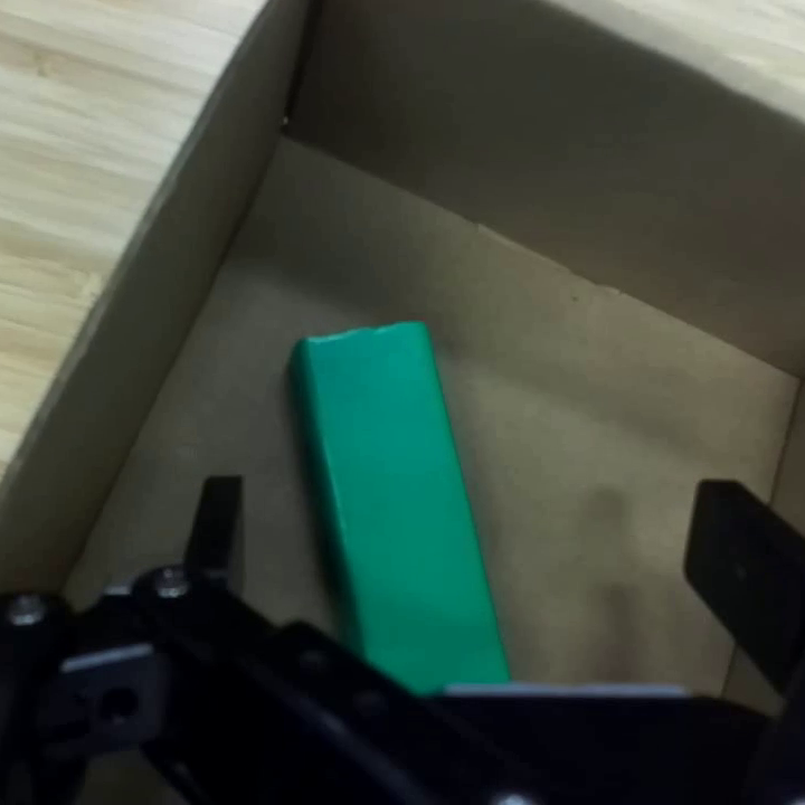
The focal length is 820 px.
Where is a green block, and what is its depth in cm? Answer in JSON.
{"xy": [404, 551], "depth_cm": 16.0}
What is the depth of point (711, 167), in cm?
14.9
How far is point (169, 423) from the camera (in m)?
0.173
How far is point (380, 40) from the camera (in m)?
0.149
